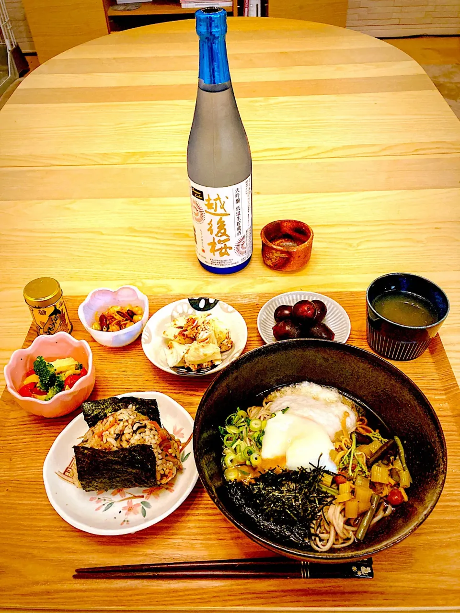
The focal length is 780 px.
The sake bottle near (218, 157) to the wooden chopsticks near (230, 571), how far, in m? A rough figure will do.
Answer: ~0.39 m
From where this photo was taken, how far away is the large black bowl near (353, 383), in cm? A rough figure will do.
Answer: ~67 cm
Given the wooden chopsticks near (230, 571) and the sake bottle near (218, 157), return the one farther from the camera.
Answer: The sake bottle
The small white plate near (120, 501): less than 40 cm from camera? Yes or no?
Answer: No
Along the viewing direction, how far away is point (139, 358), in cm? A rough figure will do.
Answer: ~76 cm
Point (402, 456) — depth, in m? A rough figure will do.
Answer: ~0.63 m
